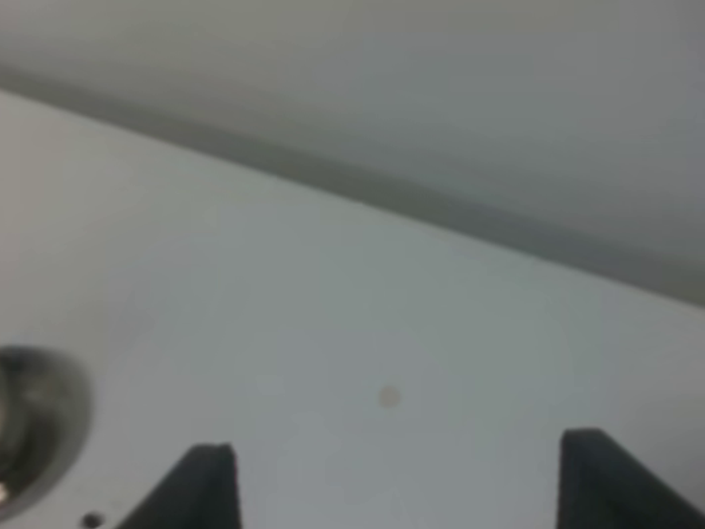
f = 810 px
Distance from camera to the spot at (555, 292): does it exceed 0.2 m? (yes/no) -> yes
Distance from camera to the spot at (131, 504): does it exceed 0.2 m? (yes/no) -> yes
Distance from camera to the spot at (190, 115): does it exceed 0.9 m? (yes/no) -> no
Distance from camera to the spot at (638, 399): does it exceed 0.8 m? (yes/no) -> no
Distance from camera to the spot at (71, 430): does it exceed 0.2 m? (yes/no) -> yes
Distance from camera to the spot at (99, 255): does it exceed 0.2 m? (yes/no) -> yes
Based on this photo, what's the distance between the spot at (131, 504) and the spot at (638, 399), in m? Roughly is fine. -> 0.22
